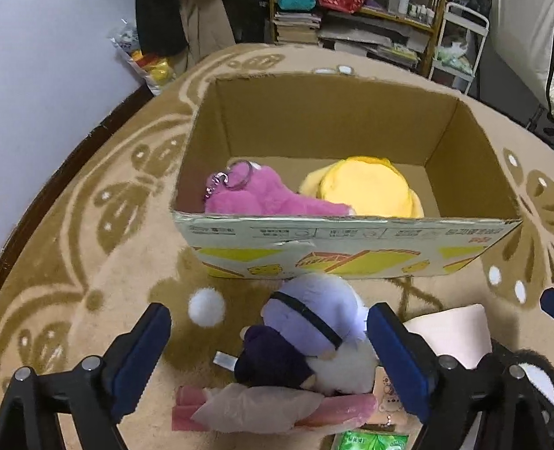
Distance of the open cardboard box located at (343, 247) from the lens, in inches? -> 6.7
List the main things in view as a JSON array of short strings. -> ["cardboard box", "pink plush toy", "yellow plush toy", "lavender and navy plush toy", "pink packet", "green packet", "white object", "patterned brown rug", "shelves", "gripper fingers"]
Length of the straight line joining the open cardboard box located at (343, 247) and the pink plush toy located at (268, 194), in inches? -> 2.5
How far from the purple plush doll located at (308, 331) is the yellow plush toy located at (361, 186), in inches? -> 5.1
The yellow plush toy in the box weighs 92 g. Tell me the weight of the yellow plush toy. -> 92 g
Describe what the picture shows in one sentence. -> A robot gripper faces a cardboard box holding pink and yellow plush toys on a patterned brown surface, with another plush toy and some packets lying in front of it.
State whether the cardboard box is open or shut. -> Open at the top
